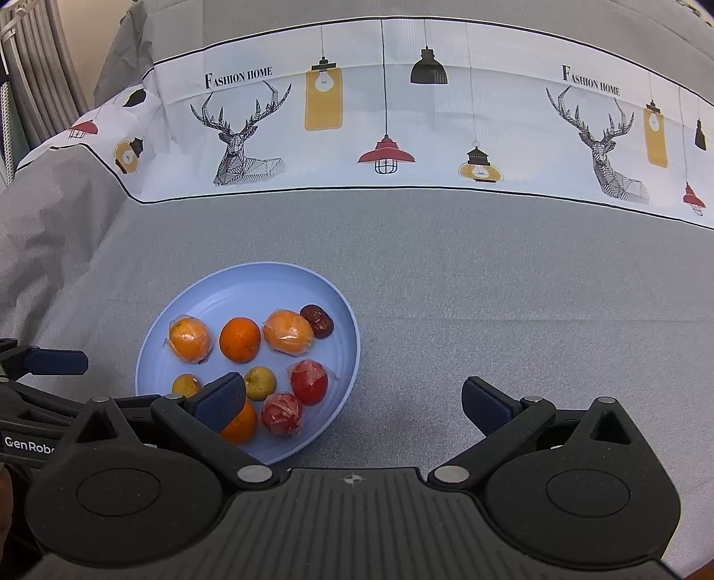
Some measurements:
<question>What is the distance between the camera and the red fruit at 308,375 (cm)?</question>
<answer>about 23.1 cm</answer>
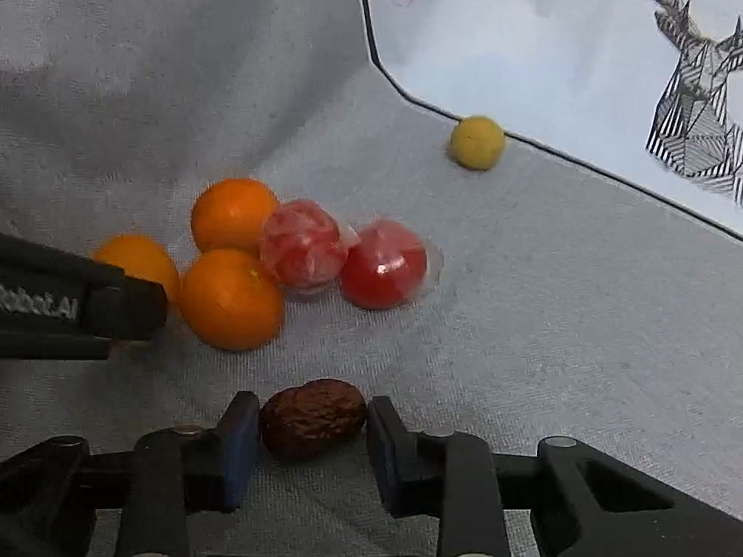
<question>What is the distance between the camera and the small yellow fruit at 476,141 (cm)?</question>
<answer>about 24.3 cm</answer>
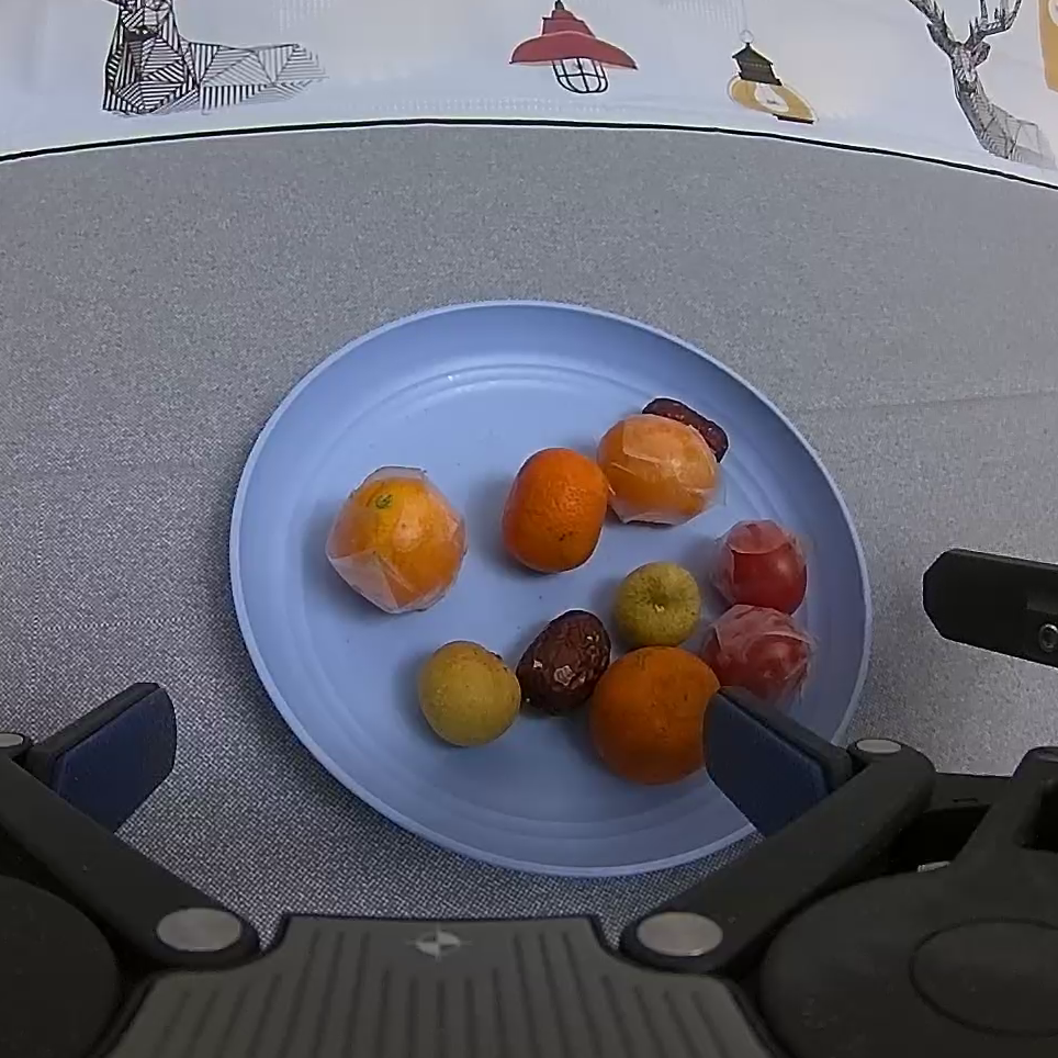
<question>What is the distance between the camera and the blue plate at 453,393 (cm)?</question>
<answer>about 28.3 cm</answer>
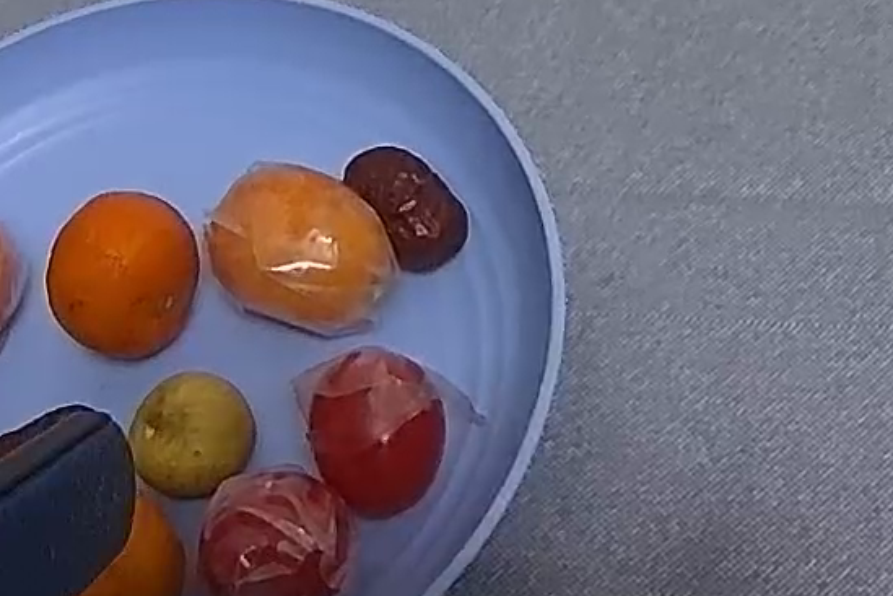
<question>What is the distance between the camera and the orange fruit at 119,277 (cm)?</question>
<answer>about 24.9 cm</answer>
